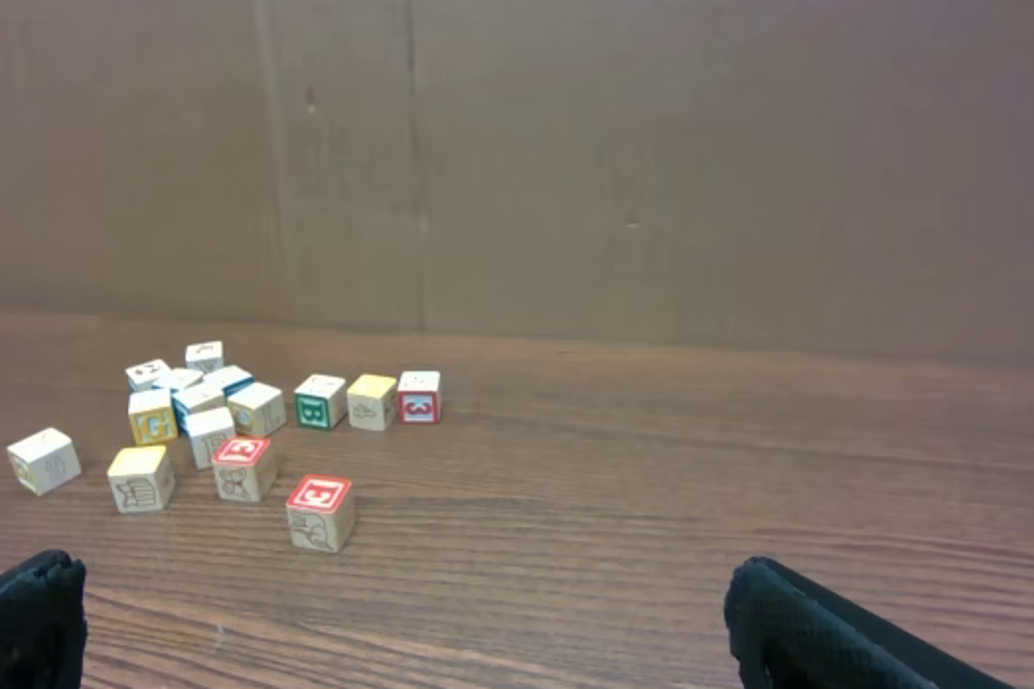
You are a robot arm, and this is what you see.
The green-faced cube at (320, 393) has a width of 0.04m.
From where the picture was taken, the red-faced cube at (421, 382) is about 0.49m away.
